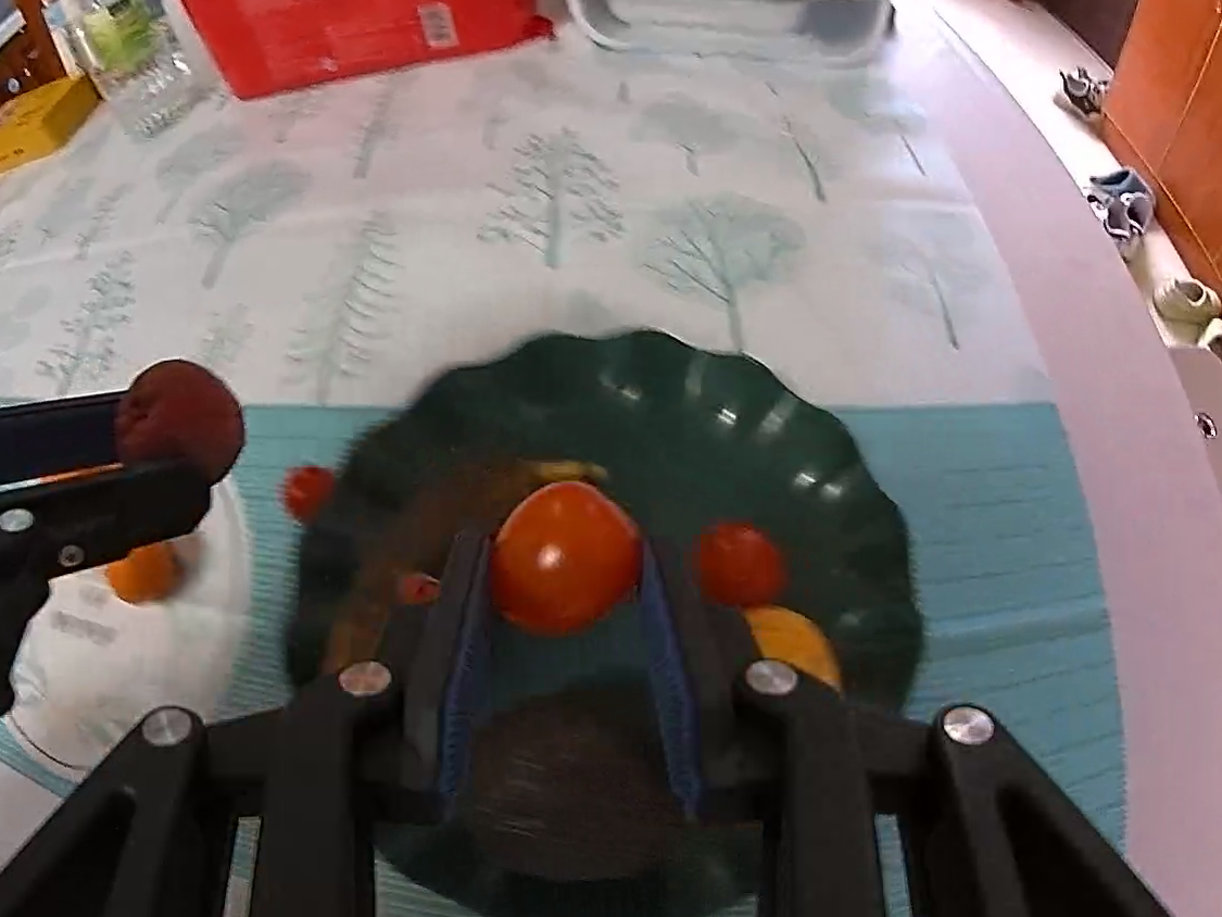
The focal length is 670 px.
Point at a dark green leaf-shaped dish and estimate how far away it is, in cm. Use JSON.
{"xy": [697, 437], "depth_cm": 27.4}
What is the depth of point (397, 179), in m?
0.415
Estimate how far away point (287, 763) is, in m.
0.061
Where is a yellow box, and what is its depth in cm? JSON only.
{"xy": [33, 123], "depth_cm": 51.8}
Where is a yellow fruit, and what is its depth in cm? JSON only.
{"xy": [788, 638], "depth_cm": 18.7}
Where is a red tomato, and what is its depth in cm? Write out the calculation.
Position in the image: (564, 564)
Endpoints: (506, 616), (617, 505)
Size in the image = √((617 − 506)² + (616 − 505)²) = 157 px
Physical size ≈ 2.8 cm
Distance = focal length × physical size ÷ size in the image = 670 × 2.8 ÷ 157 = 11.9 cm
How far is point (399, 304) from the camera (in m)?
0.351
